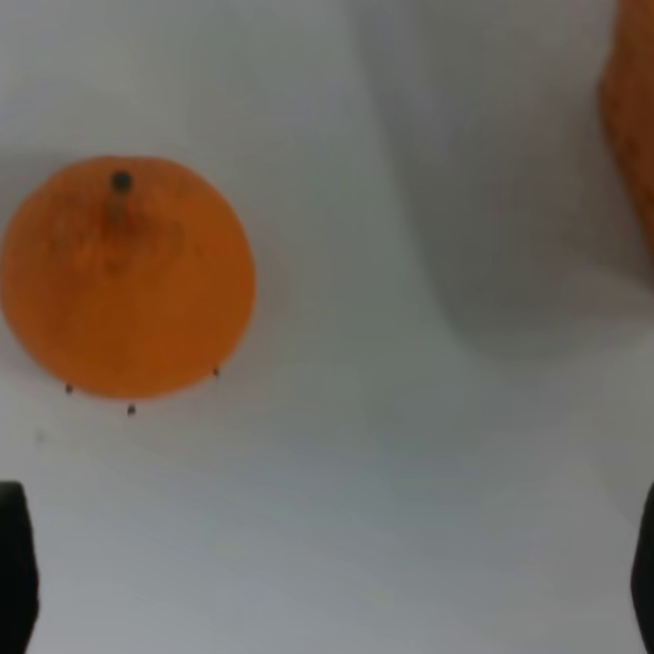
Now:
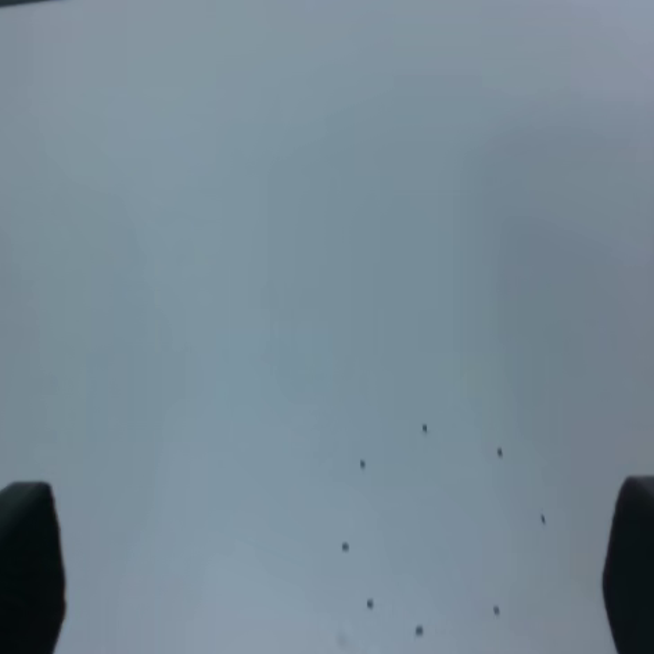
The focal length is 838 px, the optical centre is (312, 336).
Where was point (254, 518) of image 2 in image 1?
out of view
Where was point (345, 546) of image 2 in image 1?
hidden
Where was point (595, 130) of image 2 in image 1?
out of view
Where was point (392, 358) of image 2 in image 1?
[52, 106]
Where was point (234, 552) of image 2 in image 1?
out of view
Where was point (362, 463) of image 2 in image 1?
hidden
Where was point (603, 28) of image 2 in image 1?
out of view
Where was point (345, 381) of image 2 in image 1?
[2, 137]
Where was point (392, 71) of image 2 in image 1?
out of view
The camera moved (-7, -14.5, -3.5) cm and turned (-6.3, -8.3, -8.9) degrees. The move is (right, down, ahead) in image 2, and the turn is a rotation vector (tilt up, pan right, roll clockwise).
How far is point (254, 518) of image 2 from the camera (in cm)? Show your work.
In image 1: out of view, so can't triangulate
Estimated depth ≈ 36.1 cm
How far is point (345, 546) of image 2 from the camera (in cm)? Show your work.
In image 1: hidden, so can't triangulate
Estimated depth ≈ 36.2 cm
